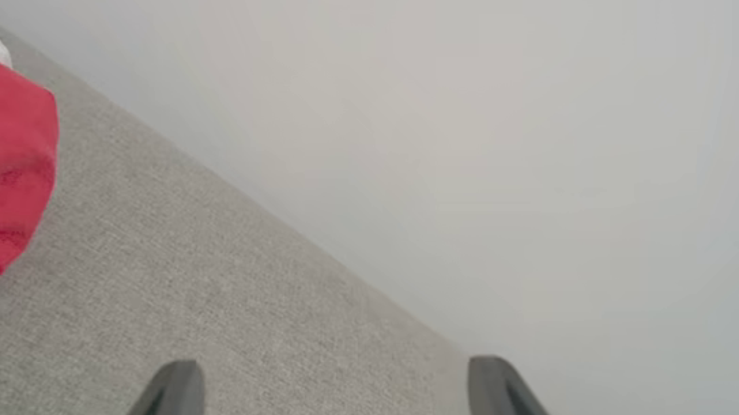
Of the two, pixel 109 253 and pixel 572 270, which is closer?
pixel 109 253

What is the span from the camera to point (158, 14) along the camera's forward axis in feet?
1.616

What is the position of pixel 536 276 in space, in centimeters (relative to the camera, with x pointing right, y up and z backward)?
(14.7, -6.2, -59.2)

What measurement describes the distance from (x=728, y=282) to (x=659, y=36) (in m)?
0.241

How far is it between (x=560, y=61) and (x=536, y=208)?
12.2cm

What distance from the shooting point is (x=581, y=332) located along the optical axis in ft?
2.033

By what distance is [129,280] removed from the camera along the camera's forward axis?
26.4 cm

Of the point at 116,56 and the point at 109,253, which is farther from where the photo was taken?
the point at 116,56

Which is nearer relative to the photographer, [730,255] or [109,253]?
[109,253]

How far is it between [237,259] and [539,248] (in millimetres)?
329

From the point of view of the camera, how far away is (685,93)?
1.671 ft

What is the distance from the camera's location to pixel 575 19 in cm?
48.5

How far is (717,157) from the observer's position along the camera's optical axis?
53.4 centimetres

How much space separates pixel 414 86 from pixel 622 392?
378mm

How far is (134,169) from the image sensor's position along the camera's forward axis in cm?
32.8

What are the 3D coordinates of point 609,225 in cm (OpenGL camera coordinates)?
(19.9, -1.6, -56.6)

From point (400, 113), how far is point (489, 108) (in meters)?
0.067

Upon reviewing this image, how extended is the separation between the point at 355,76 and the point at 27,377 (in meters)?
0.354

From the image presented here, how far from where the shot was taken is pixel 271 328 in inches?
11.72

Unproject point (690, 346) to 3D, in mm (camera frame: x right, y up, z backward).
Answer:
(301, -131, -626)

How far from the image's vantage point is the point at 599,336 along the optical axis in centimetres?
62.2
